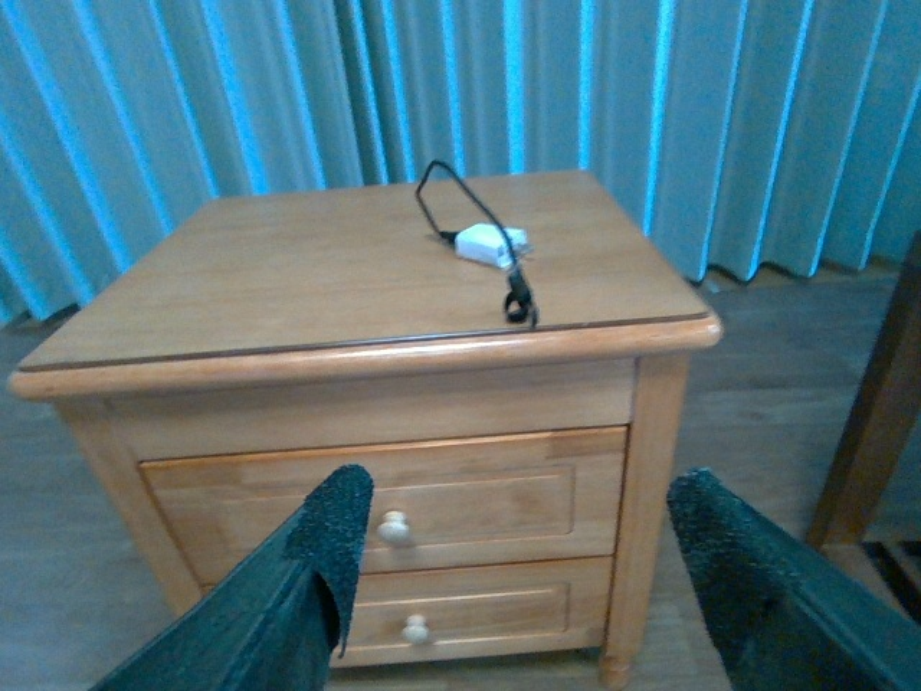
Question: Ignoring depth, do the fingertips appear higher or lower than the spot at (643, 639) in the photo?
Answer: higher

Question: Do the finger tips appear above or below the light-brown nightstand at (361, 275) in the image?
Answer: below

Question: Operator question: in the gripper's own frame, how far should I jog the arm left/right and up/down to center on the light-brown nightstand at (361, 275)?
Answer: left 9.0 centimetres, down 10.8 centimetres

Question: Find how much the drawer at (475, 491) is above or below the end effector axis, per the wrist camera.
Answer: down 25.1 centimetres

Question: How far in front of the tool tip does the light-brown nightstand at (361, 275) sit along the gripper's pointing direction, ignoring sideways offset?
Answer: 35.7 centimetres

